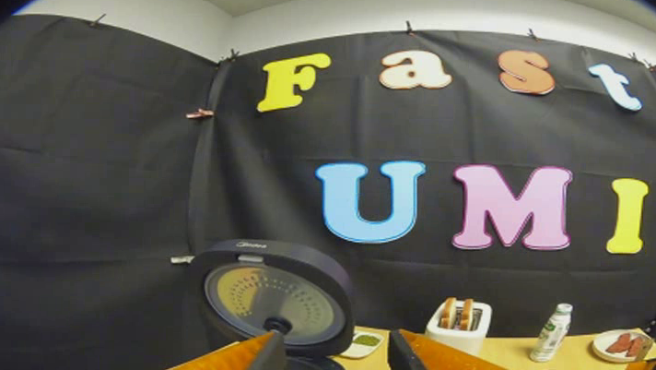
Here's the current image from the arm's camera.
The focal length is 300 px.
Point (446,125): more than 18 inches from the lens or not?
Yes.

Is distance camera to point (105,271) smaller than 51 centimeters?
No.

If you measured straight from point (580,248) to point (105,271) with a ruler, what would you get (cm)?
Close to 164.3 centimeters.

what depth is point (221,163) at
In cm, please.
Approximately 121.7 centimeters.

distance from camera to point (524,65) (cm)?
I'd say 76.2 centimeters.

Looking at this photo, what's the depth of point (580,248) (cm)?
Somewhere near 64.5 centimeters.

